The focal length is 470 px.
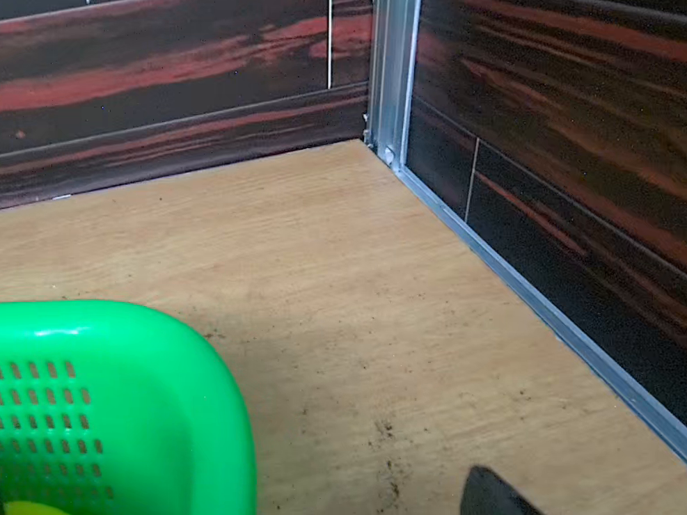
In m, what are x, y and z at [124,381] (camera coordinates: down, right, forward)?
(0.040, -0.075, 0.149)

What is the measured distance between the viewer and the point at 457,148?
0.450 meters

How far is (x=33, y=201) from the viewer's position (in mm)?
424

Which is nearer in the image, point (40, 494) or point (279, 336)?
point (40, 494)

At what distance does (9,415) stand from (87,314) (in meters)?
0.050

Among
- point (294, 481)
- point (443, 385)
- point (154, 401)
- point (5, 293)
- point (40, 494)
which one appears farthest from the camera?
point (5, 293)

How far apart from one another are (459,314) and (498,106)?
0.544ft

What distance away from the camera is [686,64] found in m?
0.262

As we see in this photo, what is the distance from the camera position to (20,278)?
0.314 meters

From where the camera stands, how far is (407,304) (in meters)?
0.314

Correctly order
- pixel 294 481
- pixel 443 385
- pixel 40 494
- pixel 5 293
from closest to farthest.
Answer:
pixel 40 494 → pixel 294 481 → pixel 443 385 → pixel 5 293

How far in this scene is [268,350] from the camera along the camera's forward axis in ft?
0.914

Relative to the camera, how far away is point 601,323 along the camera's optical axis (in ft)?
1.152

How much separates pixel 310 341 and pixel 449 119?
0.255 m

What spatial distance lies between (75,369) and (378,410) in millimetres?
155

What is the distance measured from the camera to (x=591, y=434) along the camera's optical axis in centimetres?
25.4

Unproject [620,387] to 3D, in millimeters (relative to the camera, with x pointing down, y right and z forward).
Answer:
(71, 158, 335)

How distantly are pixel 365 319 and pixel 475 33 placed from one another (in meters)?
0.236

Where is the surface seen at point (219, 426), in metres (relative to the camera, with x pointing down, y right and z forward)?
(0.043, -0.034, 0.126)

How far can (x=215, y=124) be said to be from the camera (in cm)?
46.3

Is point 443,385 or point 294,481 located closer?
point 294,481

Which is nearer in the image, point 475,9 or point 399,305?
point 399,305

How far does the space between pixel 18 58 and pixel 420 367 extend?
1.302 feet
